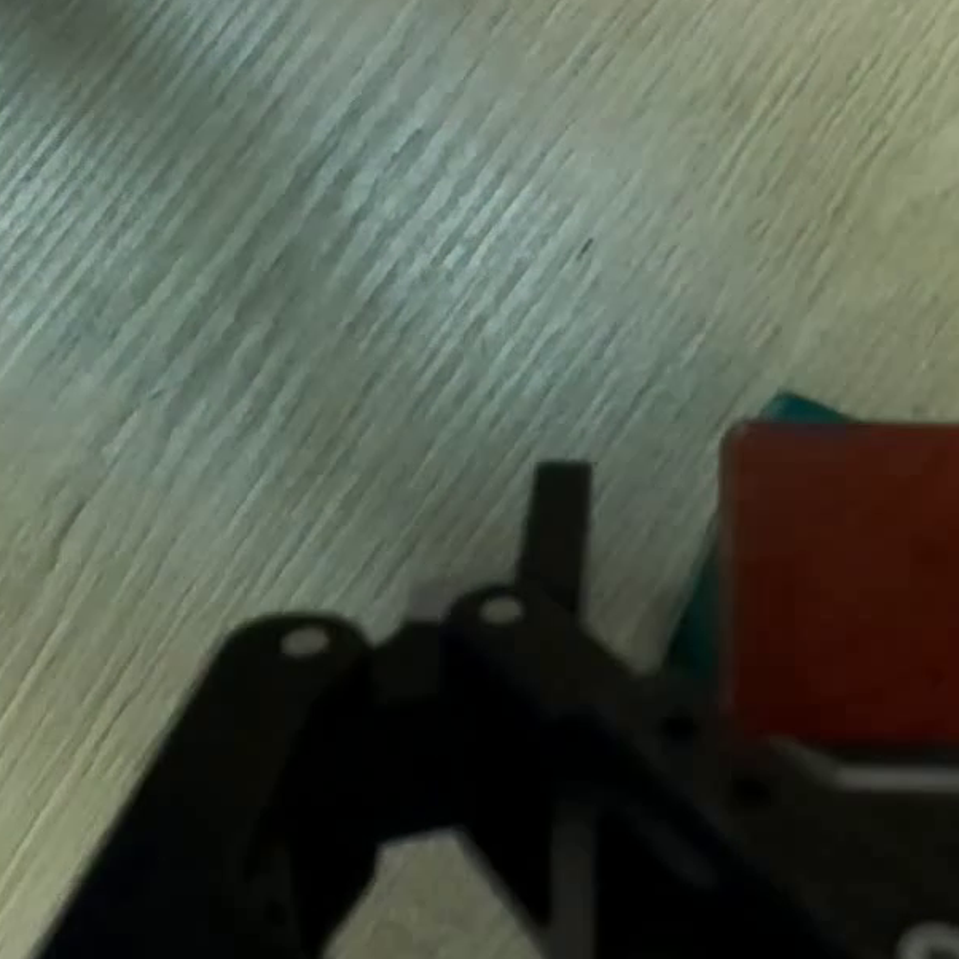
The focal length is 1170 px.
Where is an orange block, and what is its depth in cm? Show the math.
Pixel: (881, 512)
Opposite edges: (884, 424), (884, 744)
Size in the image = 744 - 424 = 320 px
Real size: about 5.2 cm
Depth = focal length * real size / size in the image = 1170 * 5.2 / 320 = 19.0 cm
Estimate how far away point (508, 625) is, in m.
0.121
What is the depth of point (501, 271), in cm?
23.8
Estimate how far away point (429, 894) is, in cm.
22.7
